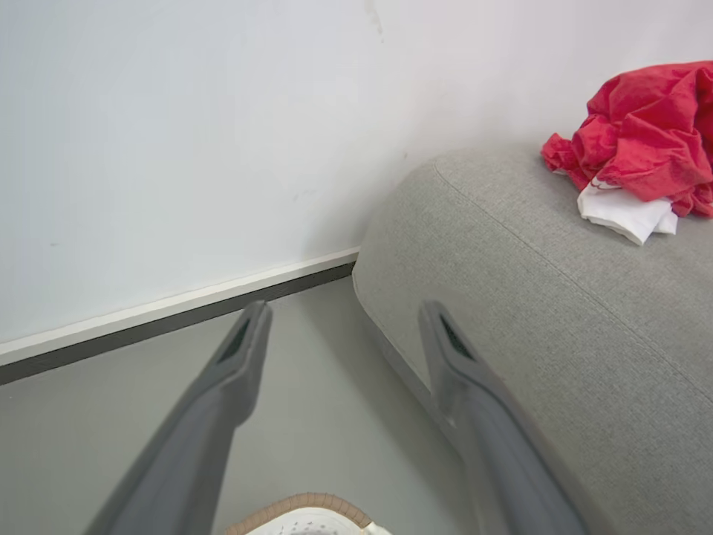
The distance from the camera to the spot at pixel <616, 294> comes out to 32.5 cm.
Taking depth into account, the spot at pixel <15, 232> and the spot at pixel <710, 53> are 167.0 cm apart.
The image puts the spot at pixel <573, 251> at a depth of 35.3 cm.
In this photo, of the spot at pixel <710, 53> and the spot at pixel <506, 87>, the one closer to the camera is the spot at pixel <506, 87>.
